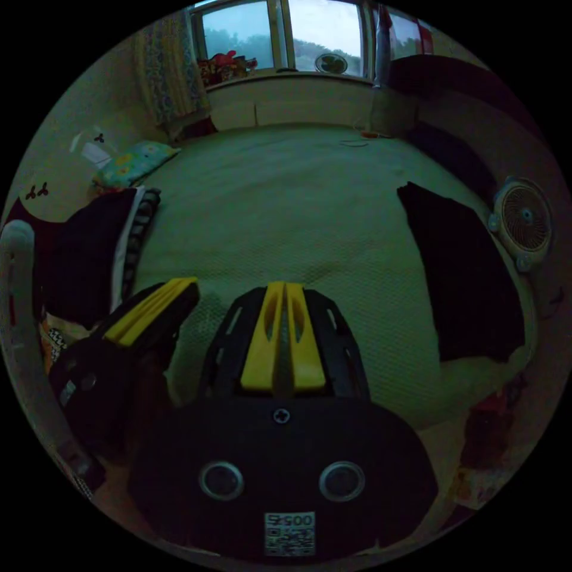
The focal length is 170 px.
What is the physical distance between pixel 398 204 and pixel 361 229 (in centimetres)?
20.5

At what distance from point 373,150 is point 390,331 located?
0.96 m

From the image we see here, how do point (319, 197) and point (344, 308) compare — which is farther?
point (319, 197)

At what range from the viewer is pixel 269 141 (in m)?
0.75

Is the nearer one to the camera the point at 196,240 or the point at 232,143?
the point at 196,240

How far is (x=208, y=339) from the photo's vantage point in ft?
0.85

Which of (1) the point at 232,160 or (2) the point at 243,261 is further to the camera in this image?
(1) the point at 232,160

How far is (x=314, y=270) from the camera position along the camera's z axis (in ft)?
0.97

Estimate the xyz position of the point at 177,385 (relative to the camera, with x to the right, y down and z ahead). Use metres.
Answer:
(-0.194, 0.166, 0.226)

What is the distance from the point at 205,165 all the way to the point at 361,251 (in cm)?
82.9

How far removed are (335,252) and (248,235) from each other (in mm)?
188

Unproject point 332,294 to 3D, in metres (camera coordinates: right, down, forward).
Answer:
(0.074, 0.007, 0.273)

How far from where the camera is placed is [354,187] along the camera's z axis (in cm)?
42.6

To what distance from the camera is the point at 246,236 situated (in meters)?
0.35

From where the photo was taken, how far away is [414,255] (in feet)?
0.98

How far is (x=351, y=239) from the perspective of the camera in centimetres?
32.2

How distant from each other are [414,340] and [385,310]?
0.07 meters

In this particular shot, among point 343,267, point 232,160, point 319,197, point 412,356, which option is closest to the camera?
point 412,356

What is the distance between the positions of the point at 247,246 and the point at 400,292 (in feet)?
1.02

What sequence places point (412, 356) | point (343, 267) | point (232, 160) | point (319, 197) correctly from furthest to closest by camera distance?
point (232, 160) → point (319, 197) → point (343, 267) → point (412, 356)

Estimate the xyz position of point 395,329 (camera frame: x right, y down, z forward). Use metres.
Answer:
(0.174, 0.064, 0.234)

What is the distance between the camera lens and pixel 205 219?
1.300 ft

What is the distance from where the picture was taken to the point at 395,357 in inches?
8.49
